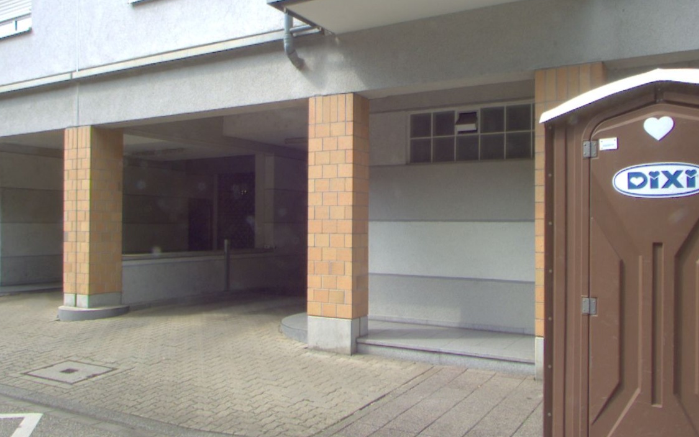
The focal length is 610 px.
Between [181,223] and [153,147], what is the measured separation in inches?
151

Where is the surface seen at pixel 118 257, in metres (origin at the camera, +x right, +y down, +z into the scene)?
(-3.59, 0.58, 9.43)

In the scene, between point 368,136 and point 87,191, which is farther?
point 87,191

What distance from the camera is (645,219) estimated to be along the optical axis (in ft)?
9.95

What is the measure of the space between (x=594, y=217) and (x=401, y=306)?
4850 mm

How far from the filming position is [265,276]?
1268cm

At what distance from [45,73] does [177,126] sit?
85.4 inches

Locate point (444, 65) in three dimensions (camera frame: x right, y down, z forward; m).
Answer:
(0.97, -1.50, 6.22)

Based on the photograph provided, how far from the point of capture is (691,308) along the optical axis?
9.61 ft

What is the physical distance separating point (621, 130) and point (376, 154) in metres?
5.13

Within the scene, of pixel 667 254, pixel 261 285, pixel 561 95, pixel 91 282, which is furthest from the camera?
pixel 261 285

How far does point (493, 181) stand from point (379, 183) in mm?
1530

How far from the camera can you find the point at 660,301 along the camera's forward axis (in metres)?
2.99

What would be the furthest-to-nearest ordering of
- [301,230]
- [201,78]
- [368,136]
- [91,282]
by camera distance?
[301,230] → [91,282] → [201,78] → [368,136]

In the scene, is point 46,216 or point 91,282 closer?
point 91,282

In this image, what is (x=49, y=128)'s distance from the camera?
9534mm

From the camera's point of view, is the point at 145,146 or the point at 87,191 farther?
the point at 145,146

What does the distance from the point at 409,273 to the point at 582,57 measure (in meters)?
3.38

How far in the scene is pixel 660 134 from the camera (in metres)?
2.96

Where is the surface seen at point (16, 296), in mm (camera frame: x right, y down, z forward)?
(-6134, 1380, 11202)

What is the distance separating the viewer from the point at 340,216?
6835 mm

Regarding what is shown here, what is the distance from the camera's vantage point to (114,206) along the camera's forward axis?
9.38 meters

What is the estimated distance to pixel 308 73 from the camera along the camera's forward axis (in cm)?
709
